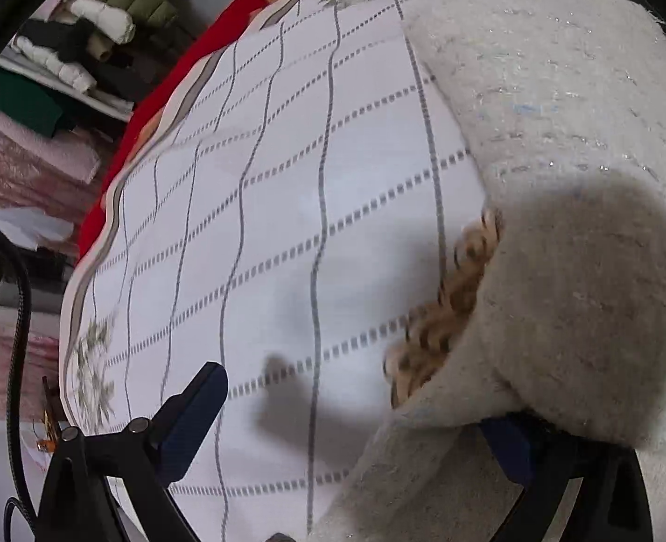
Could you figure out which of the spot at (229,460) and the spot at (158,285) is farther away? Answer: The spot at (158,285).
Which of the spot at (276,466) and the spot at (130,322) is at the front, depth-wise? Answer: The spot at (276,466).
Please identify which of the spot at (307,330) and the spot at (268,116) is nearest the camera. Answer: The spot at (307,330).
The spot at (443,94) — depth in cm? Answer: 12.9 cm.
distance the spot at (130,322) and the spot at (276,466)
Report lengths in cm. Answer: 18.0 cm.
